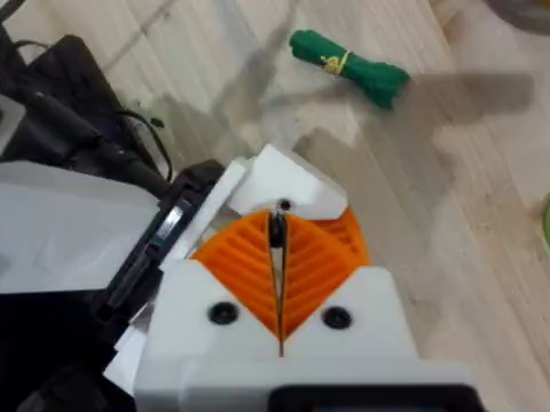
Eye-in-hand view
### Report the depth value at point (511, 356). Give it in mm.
396 mm

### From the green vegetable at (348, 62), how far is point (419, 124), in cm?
8.2 cm

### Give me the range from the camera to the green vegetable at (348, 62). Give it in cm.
34.0 cm

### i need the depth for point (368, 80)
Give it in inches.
13.3 in

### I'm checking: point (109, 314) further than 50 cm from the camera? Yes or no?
no

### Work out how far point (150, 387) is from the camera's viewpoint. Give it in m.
0.099 m

